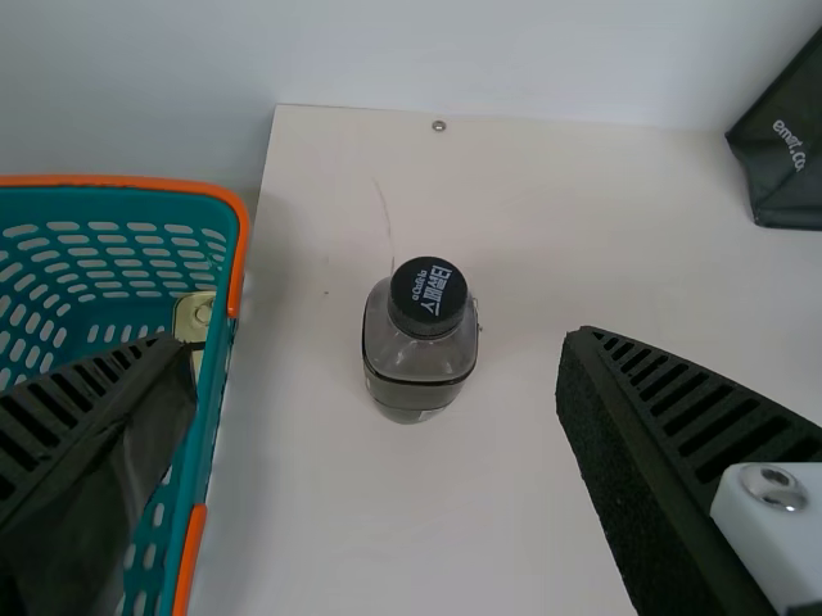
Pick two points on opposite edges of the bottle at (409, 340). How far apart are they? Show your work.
Physical size ≈ 6.2 cm
Opposite edges: (362, 340), (477, 340)
Size in pixels = 477 − 362 = 115 px
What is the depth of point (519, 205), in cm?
48.1
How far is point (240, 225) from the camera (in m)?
0.377
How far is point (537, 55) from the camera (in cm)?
46.5
